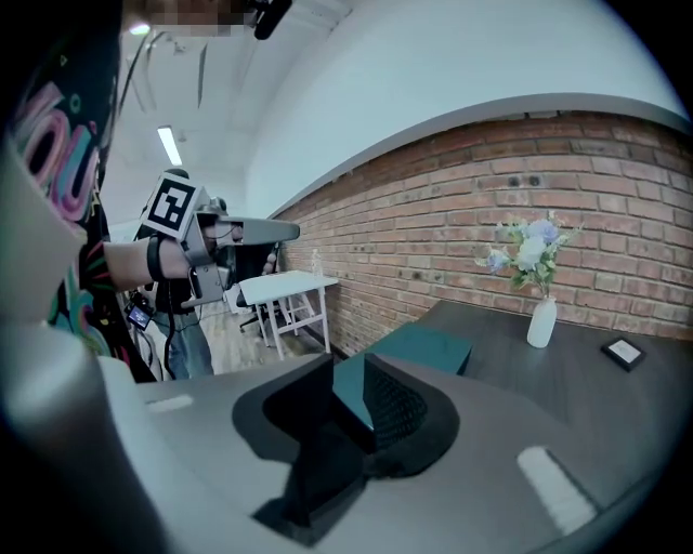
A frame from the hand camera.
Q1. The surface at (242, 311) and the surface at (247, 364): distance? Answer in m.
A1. 1.35 meters

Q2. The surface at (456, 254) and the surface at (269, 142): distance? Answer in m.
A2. 2.28 meters

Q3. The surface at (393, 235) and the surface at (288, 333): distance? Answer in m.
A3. 1.57 meters

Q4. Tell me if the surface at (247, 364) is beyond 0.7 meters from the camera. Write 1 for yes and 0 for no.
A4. 1

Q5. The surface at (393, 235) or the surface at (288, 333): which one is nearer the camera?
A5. The surface at (393, 235)

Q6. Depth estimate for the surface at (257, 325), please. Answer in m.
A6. 1.90 meters

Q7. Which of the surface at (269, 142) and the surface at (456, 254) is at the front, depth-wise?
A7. The surface at (456, 254)

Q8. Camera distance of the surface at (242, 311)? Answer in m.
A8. 2.28 meters

